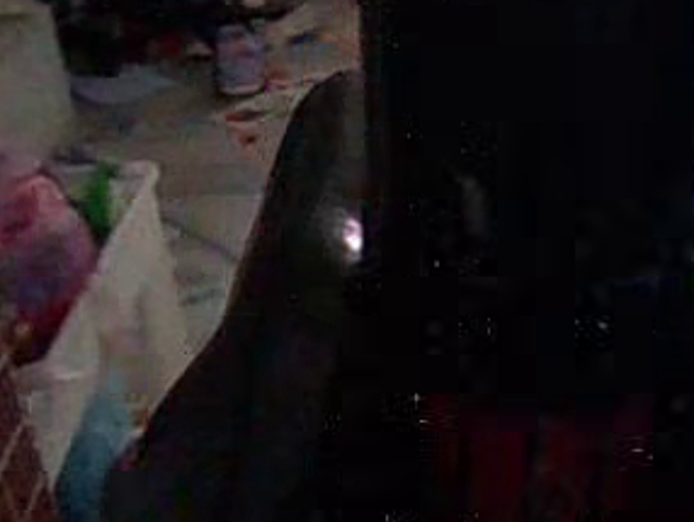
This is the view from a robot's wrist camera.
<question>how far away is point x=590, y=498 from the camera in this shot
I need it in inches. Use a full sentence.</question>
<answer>From the viewpoint of this photo, point x=590, y=498 is 2.7 in away.</answer>
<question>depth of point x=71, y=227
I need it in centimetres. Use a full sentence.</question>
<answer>Point x=71, y=227 has a depth from the camera of 91.5 cm.</answer>
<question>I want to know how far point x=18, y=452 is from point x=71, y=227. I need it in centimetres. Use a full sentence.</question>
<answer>Going straight from point x=18, y=452 to point x=71, y=227 covers 29.2 cm.</answer>
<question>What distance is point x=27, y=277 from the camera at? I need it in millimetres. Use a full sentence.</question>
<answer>Along the camera's viewing axis, point x=27, y=277 is 856 mm out.</answer>
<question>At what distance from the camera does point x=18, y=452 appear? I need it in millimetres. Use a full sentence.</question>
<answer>Relative to the camera, point x=18, y=452 sits at a depth of 669 mm.</answer>
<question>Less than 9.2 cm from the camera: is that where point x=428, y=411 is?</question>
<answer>Yes</answer>
